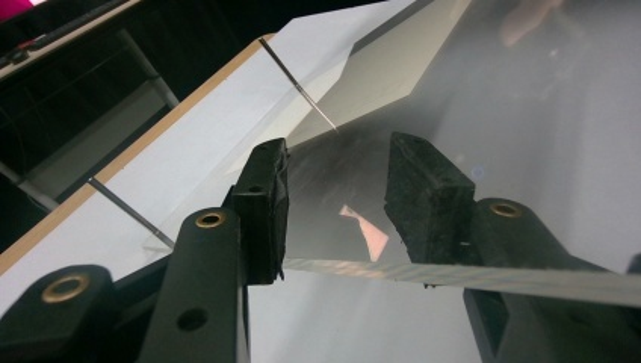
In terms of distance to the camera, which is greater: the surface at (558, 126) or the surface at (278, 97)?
the surface at (278, 97)
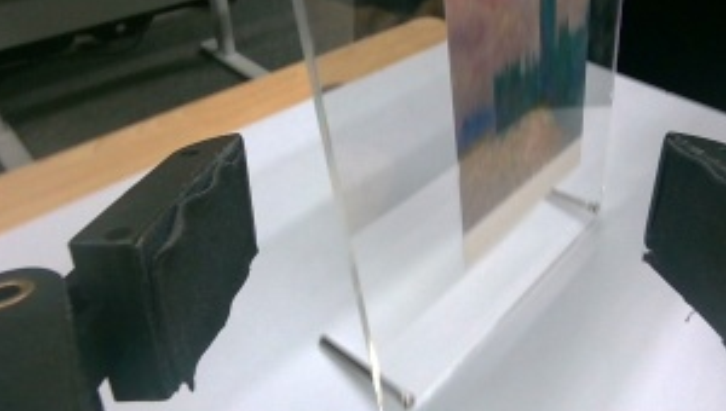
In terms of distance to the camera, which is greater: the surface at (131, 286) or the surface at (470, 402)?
the surface at (470, 402)
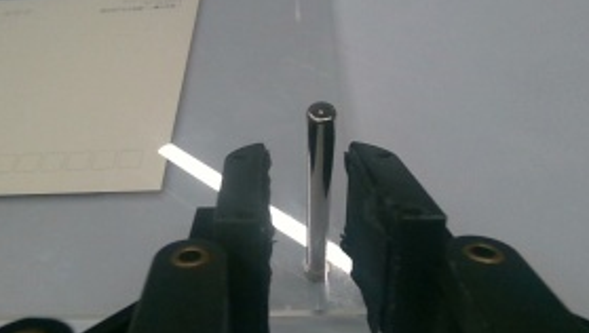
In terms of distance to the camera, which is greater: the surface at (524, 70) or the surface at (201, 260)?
the surface at (524, 70)
